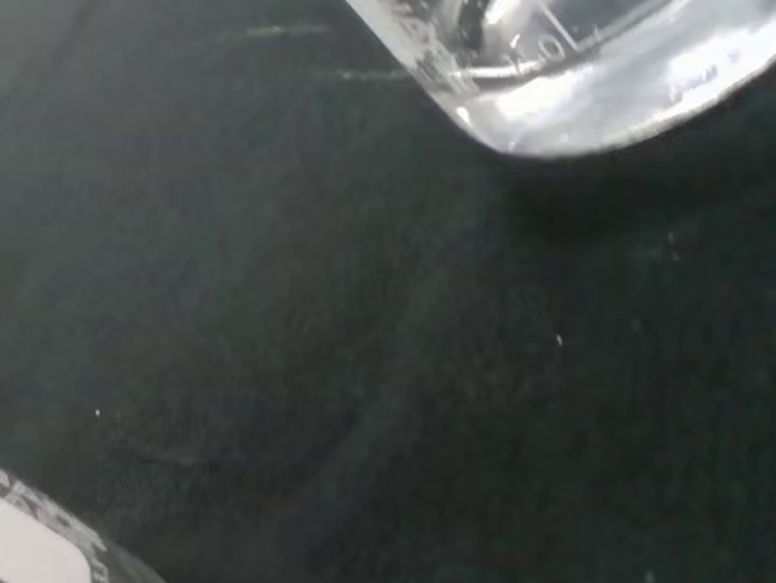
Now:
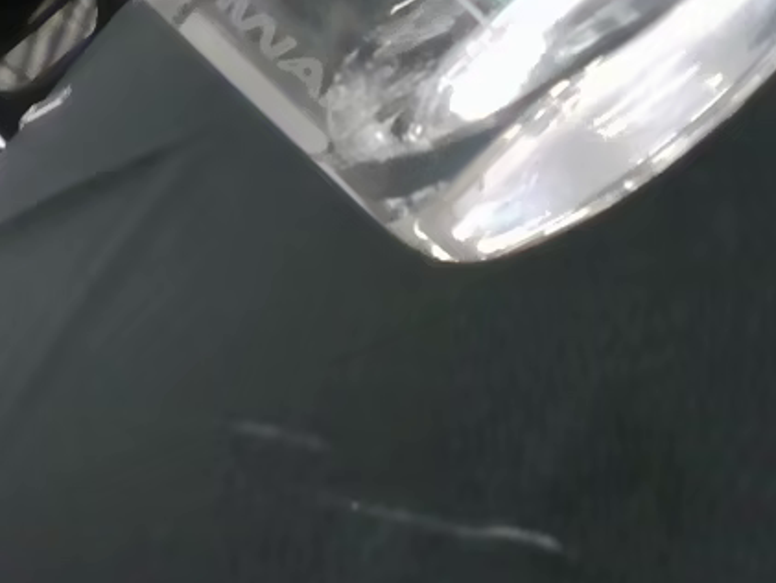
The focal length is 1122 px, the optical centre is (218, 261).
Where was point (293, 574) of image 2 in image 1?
[274, 155]
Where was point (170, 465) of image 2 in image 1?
[173, 88]
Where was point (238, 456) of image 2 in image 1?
[236, 63]
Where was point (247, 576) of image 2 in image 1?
[231, 168]
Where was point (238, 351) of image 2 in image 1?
out of view
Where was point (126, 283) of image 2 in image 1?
out of view
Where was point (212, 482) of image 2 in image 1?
[209, 92]
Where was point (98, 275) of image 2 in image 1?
out of view
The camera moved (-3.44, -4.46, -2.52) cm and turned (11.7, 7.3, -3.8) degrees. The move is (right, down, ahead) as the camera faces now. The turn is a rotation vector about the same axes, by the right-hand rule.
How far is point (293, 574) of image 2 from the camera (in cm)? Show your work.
In image 1: (274, 155)
Lens distortion: small
With the camera's turn undone = (274, 155) rotated by (-11.7, -7.3, 3.8) degrees = (130, 384)
Disparity in y = 384 - 574 = -190 px
Pixels from centre = 384 - 261 = 123 px
Depth = (focal length * move down - pixels from centre * move ahead) / disparity = (1122 * (-4.46) - 123 * (-2.52)) / (-190) = (-5004.12 - (-309.96)) / (-190) = -4694.16 / (-190) = 24.7 cm
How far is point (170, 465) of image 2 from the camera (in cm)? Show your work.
In image 1: (173, 88)
Lens distortion: small
With the camera's turn undone = (173, 88) rotated by (-11.7, -7.3, 3.8) degrees = (33, 311)
Disparity in y = 311 - 465 = -154 px
Pixels from centre = 311 - 261 = 50 px
Depth = (focal length * move down - pixels from centre * move ahead) / disparity = (1122 * (-4.46) - 50 * (-2.52)) / (-154) = (-5004.12 - (-126)) / (-154) = -4878.12 / (-154) = 31.7 cm
